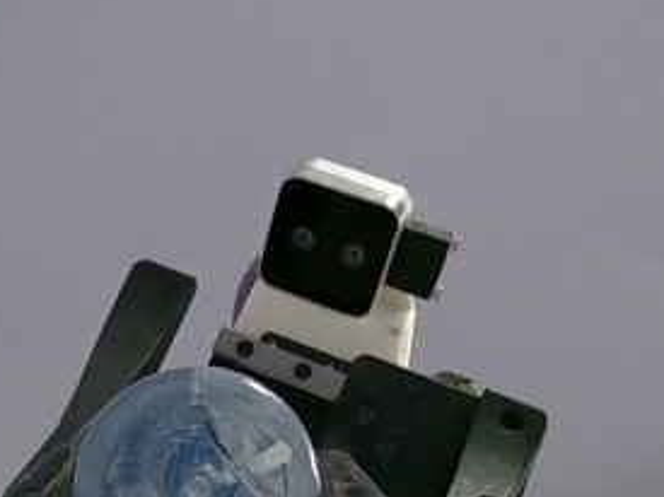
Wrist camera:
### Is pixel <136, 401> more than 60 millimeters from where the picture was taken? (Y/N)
Y

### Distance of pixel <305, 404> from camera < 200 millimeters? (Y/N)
N

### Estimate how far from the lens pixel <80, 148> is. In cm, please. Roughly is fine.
80 centimeters

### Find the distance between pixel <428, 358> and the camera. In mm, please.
830 millimeters

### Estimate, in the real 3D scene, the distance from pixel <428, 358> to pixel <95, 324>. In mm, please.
290 millimeters

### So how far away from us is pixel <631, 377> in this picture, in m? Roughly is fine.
0.85 meters

